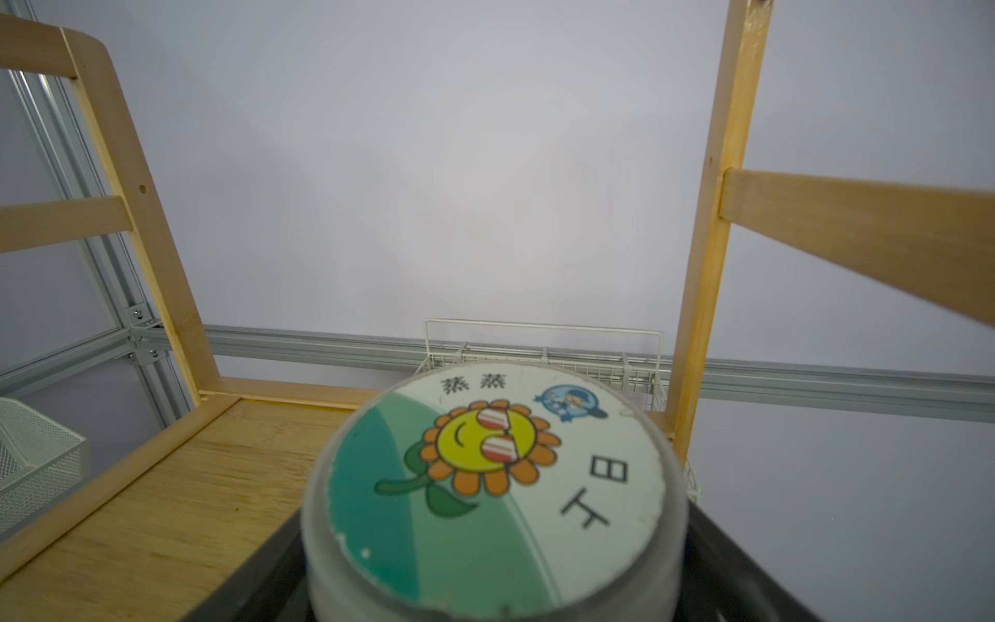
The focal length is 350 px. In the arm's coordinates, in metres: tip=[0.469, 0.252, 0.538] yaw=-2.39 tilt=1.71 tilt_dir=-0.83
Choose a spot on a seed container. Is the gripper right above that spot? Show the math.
Seed container: at (496, 474)
Where the gripper would land: below the picture
Error right in the picture ≈ 0.003 m
Error up in the picture ≈ -0.018 m (measured in the arm's xy plane; from this camera angle, the point appears above the landing spot)
Picture right, in the arm's axes = (cos(yaw), sin(yaw)) = (cos(-2.39), sin(-2.39)) = (-0.731, -0.683)
Picture up, in the arm's axes = (-sin(yaw), cos(yaw)) = (0.683, -0.731)
Move = error right × picture right + error up × picture up = 0.003 × (-0.731, -0.683) + (-0.018) × (0.683, -0.731) = (-0.014, 0.011) m
New position = tip + move = (0.469, 0.252) + (-0.014, 0.011) = (0.455, 0.263) m
Length of the move = √((-0.014)² + 0.011²) = 0.018 m
Lined up (within 0.02 m)? 0.018 < 0.02, so yes
